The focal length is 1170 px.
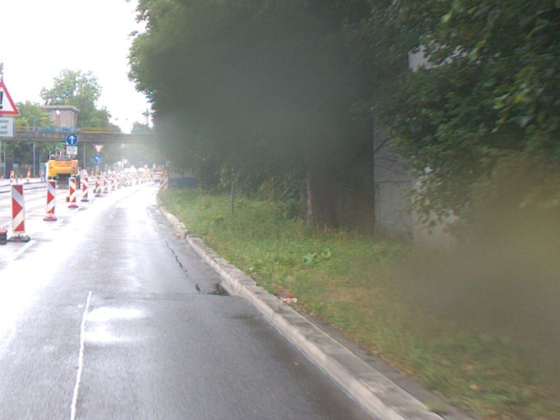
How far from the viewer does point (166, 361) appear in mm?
9567

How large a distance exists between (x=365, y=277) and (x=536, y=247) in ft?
10.6

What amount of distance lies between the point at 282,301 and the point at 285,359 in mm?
3262

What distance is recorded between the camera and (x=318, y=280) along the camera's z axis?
557 inches

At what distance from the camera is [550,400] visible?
7.32m

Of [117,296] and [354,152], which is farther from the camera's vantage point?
[354,152]

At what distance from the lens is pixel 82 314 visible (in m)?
12.8

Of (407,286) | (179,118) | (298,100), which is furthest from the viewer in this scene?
(179,118)

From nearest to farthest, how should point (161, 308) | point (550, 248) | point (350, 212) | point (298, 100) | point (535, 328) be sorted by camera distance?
point (535, 328)
point (550, 248)
point (161, 308)
point (298, 100)
point (350, 212)

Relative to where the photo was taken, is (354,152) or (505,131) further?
(354,152)

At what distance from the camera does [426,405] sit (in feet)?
24.2

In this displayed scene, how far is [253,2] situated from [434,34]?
921cm

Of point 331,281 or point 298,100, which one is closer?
point 331,281

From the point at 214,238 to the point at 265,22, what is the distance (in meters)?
5.80

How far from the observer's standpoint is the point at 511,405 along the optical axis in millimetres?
7283

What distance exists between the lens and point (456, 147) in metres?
11.7

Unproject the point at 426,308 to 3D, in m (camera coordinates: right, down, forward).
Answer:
(1.38, 0.88, 11.41)

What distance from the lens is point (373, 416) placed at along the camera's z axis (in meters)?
7.86

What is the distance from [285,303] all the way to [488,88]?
9.79 ft

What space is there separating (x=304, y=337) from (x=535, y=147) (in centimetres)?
285

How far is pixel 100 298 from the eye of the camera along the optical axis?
14699mm

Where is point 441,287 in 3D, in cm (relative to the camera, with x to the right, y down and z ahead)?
(168, 77, 1261)

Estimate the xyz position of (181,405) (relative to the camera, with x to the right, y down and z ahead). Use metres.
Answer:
(-0.66, 1.24, 7.80)
